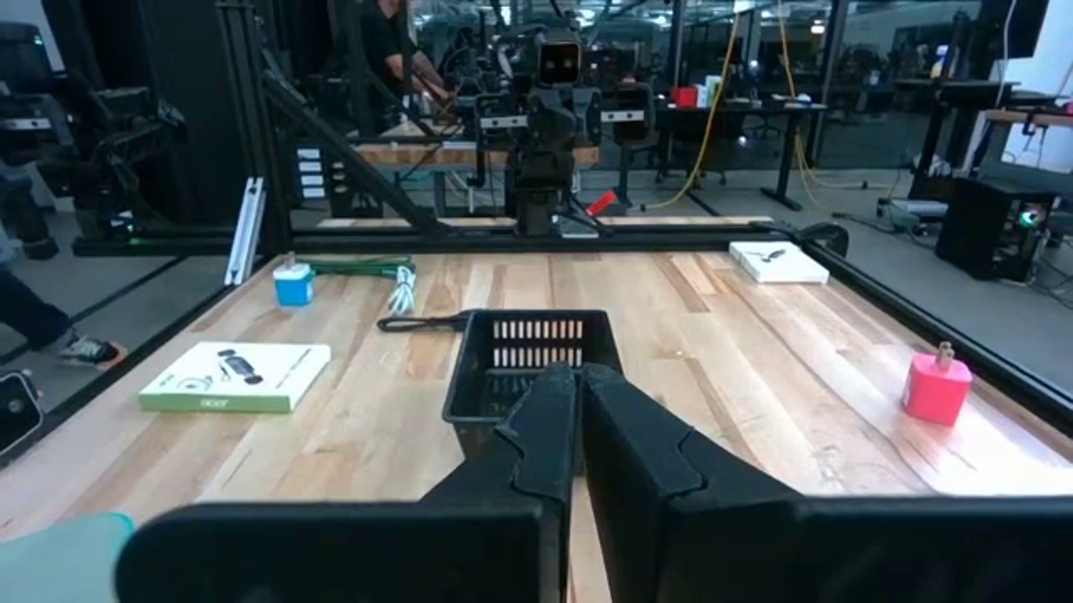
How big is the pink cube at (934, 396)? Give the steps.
Actual size ≈ 4.4 cm
Opposite edges: (929, 421), (943, 362)
Apparent size = √((943 - 929)² + (421 - 362)²) = 61 px
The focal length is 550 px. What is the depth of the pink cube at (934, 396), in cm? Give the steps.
Depth = focal length · actual size / apparent size = 550 · 4.4 / 61 = 39.7 cm
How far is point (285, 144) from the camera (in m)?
0.72
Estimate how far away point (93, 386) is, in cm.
43.9
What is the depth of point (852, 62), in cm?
404.6
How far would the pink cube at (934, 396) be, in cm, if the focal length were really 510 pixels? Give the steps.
Depth = focal length · actual size / apparent size = 510 · 4.4 / 61 = 36.8 cm
